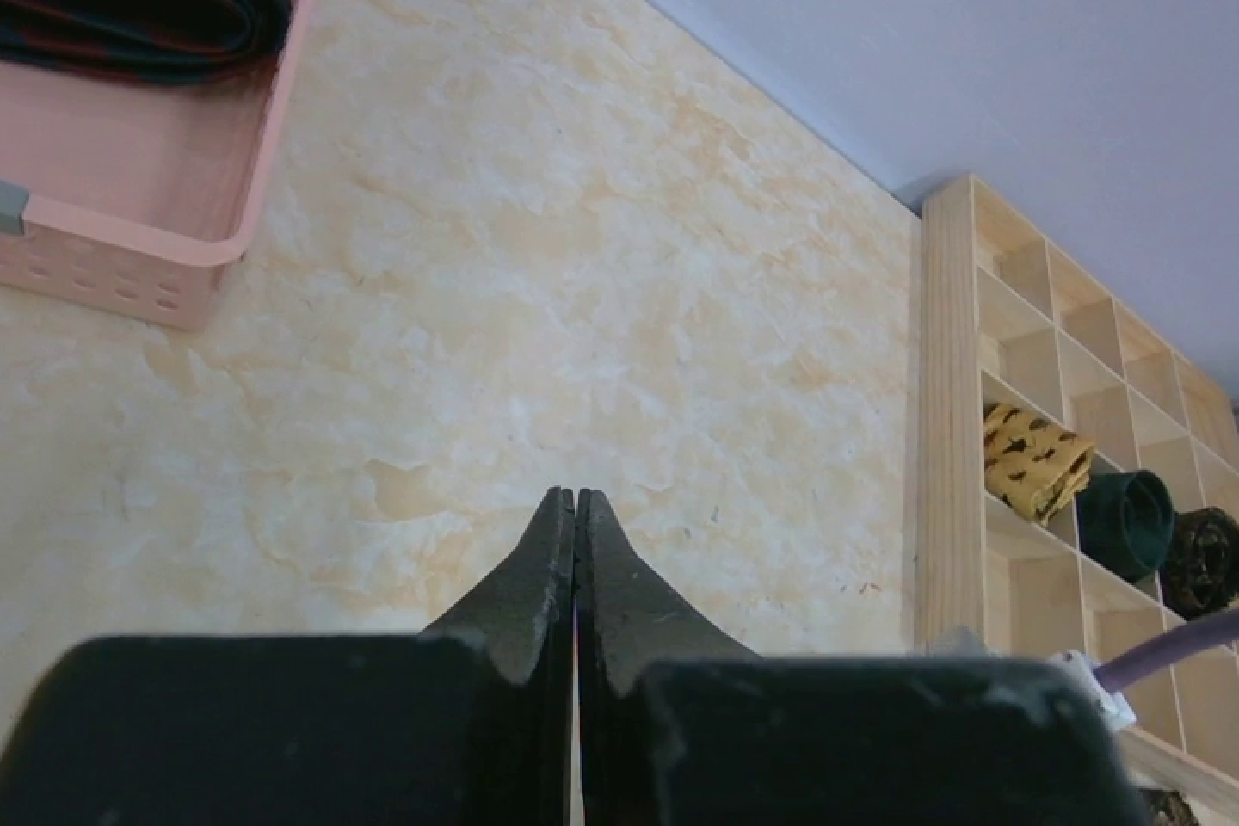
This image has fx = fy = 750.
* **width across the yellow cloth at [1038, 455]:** 7 centimeters
